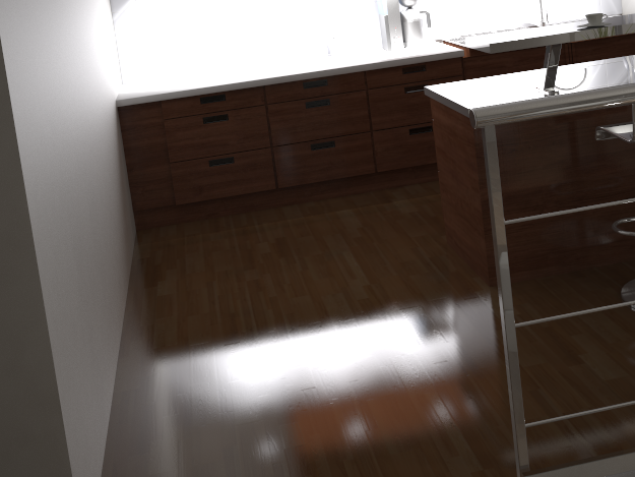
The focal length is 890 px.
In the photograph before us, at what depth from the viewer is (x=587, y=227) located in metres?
3.94

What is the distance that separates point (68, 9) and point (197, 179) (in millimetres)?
1971

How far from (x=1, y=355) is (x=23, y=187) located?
43cm

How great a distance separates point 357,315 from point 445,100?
1027 millimetres

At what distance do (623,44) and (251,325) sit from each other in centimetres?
316

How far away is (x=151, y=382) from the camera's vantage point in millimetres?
3525

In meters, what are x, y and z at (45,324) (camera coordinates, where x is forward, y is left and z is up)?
(2.36, 0.69, -0.21)

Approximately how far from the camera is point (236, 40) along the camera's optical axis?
5.73 m

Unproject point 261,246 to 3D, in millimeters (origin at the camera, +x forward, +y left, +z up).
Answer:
(4843, 296, -37)

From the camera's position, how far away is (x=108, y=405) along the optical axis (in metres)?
3.32

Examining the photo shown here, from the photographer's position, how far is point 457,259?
4.30m

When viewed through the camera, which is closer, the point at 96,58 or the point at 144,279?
the point at 96,58

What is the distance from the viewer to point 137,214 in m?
5.36

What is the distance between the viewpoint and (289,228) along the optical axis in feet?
16.7

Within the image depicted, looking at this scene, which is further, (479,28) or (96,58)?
(479,28)

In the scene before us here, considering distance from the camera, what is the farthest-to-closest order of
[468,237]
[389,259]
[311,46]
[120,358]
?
[311,46] > [389,259] > [468,237] > [120,358]

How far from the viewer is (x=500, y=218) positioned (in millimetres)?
2488

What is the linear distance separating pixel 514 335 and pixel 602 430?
0.49 m

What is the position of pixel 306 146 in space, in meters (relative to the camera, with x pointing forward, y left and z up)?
(5.37, 0.07, 0.55)

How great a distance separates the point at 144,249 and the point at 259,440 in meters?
2.21

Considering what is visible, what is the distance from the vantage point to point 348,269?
172 inches

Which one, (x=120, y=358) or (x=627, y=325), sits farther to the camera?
(x=120, y=358)

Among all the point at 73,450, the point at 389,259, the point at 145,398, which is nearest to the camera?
the point at 73,450
